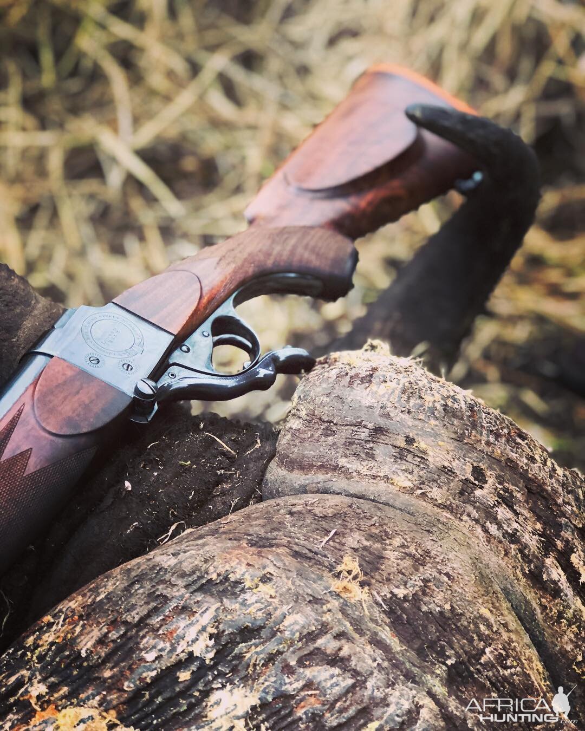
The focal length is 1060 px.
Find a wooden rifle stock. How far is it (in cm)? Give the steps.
Pixel: (365, 161)
Edges: (254, 224), (460, 102)
Size in pixels = √((460 - 254)² + (224 - 102)²) = 239 px
True size ≈ 19.0 cm
Distance = focal length × true size / size in pixels = 1060 × 19.0 / 239 = 84.3 cm
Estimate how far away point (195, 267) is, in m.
0.713
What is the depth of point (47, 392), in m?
0.632
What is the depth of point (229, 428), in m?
0.723
